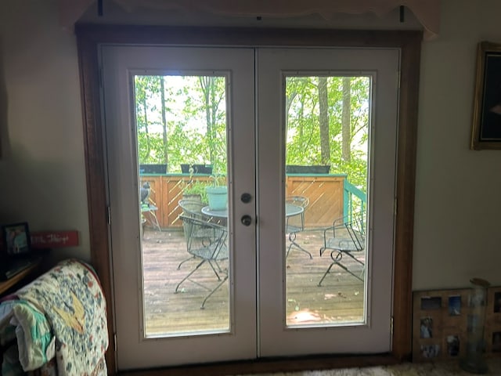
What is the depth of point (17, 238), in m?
1.658
